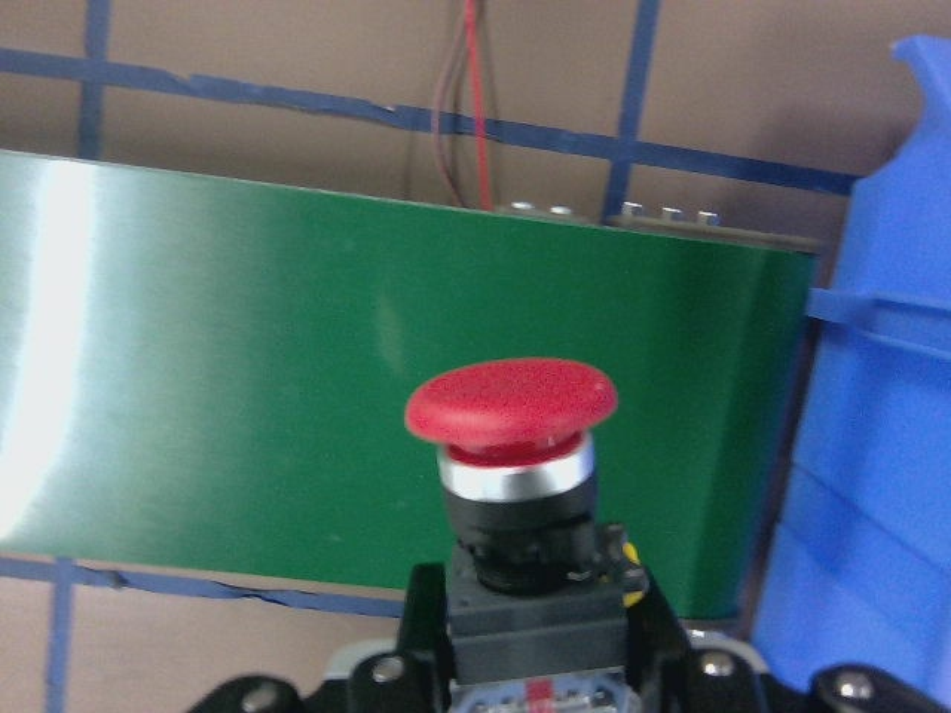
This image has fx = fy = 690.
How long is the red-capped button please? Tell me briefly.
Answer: Looks like 1.6 inches.
